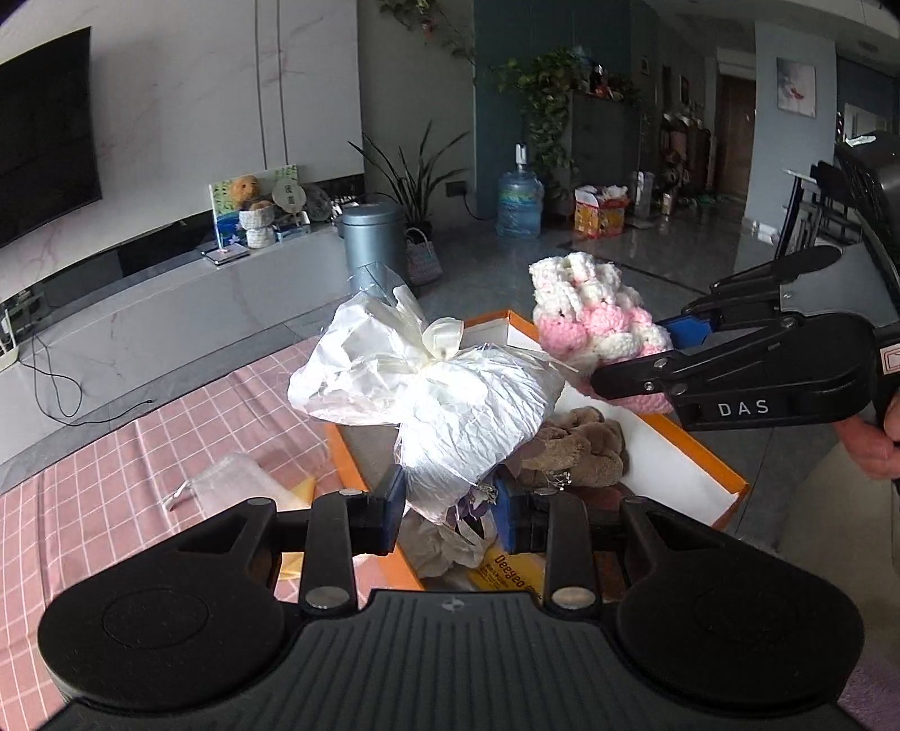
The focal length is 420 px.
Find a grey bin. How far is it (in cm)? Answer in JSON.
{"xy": [373, 229], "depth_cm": 144.0}
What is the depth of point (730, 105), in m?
3.610
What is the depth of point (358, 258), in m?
1.514
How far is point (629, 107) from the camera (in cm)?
252.1
